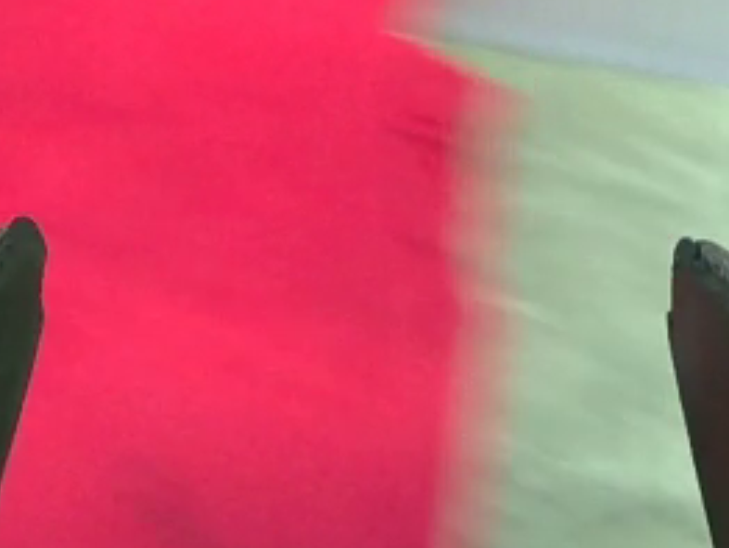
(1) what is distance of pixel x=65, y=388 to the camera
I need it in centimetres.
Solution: 38.0 cm
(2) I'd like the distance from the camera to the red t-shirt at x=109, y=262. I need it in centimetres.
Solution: 39.1 cm
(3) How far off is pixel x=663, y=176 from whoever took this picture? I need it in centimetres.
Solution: 42.3 cm
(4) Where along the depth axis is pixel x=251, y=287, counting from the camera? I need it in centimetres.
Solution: 39.4 cm
